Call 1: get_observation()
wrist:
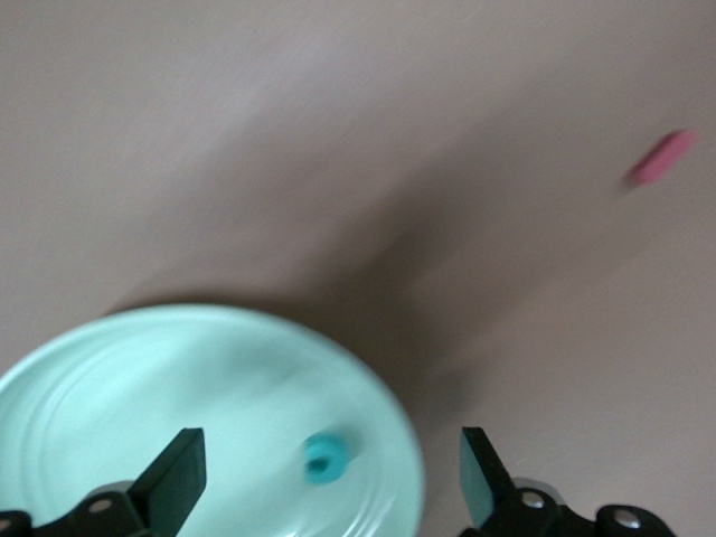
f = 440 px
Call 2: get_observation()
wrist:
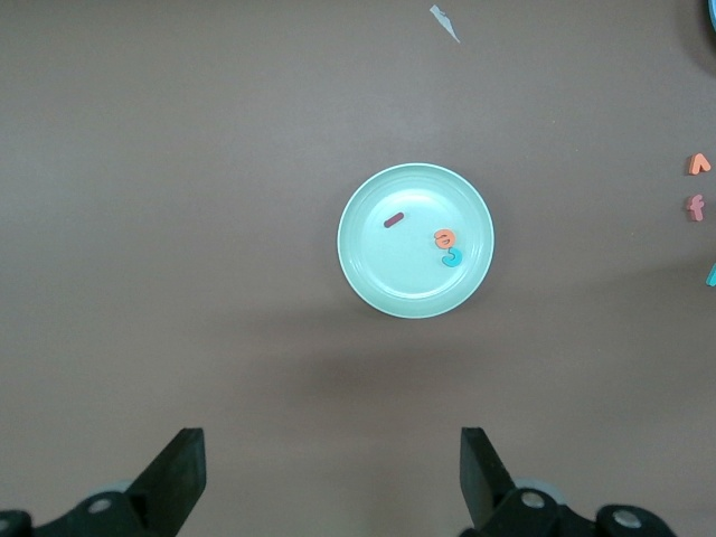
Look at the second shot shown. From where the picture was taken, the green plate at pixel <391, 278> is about 574 millimeters away.
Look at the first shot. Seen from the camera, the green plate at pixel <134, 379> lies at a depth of 188 millimeters.
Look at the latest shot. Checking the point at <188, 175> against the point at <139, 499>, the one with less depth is the point at <139, 499>.
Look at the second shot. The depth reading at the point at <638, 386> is 593 millimeters.
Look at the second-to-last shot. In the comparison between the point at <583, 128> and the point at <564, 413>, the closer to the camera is the point at <583, 128>.
